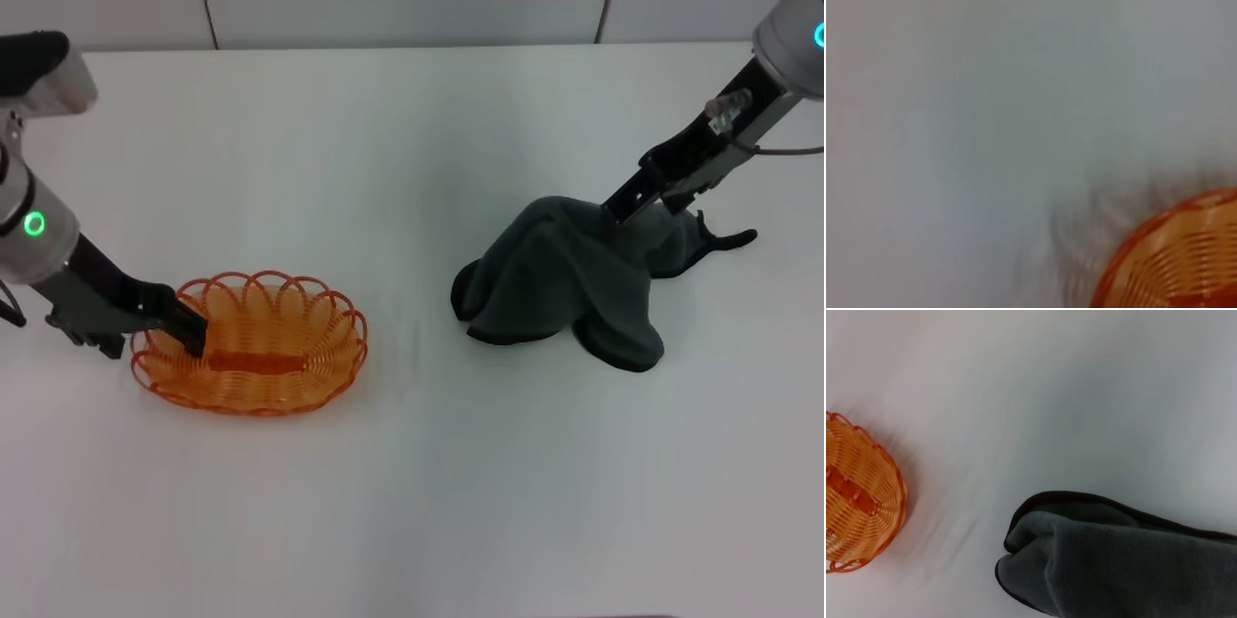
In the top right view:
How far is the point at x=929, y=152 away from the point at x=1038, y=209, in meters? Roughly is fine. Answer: 0.06
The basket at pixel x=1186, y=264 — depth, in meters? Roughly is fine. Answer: 0.23
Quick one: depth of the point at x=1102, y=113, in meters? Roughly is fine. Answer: 0.24
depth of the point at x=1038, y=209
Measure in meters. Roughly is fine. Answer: 0.24
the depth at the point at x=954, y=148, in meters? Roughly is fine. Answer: 0.24
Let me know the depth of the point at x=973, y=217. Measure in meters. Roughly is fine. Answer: 0.24
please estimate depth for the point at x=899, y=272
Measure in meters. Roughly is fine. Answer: 0.23
